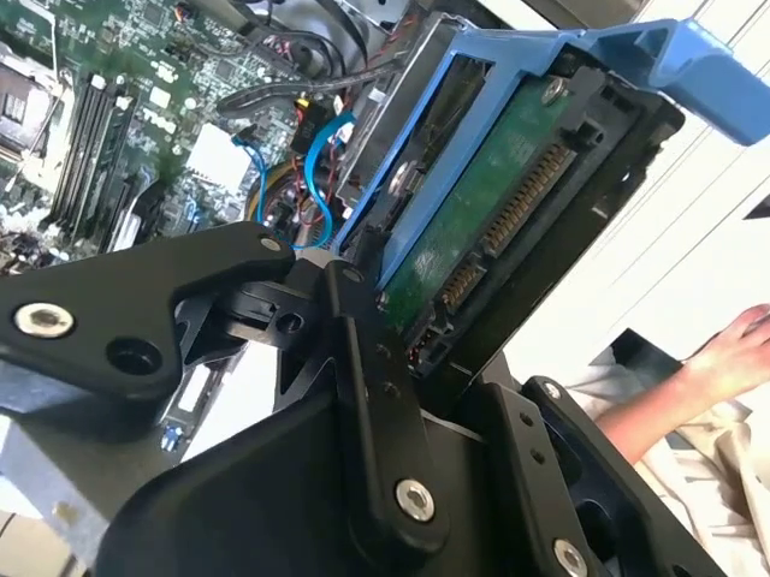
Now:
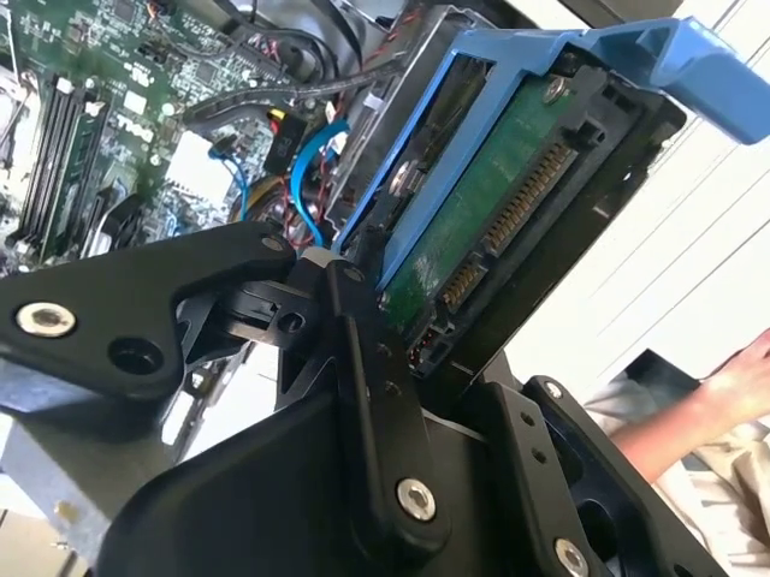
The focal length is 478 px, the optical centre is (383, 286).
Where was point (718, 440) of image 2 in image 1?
[701, 420]
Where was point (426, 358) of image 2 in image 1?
moved
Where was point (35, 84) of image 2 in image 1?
[70, 81]
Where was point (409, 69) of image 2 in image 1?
[409, 67]
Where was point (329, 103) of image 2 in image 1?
[336, 97]
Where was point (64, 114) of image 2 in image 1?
[96, 108]
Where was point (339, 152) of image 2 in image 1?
[346, 141]
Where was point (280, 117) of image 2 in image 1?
[305, 105]
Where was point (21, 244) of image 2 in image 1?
[52, 227]
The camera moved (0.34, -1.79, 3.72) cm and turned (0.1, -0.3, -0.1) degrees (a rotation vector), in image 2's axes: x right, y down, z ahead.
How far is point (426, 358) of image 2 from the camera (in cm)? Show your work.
Same point in image 1: it moved, so can't triangulate
Depth ~ 11.1 cm
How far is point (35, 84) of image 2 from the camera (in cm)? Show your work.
Same point in image 1: (70, 81)
Lens distortion: small
Corrected for the turn = (70, 81) rotated by (-0.1, 0.3, 0.1) degrees = (74, 82)
Shift in x = 74 - 35 = 39 px
Pixels from centre = 74 - 383 = -309 px
Depth = (focal length * move right - pixels from centre * move ahead) / shift = (478 * 0.34 - (-309) * 3.72) / 39 = (162.52 - (-1149.48)) / 39 = 1312 / 39 = 33.6 cm
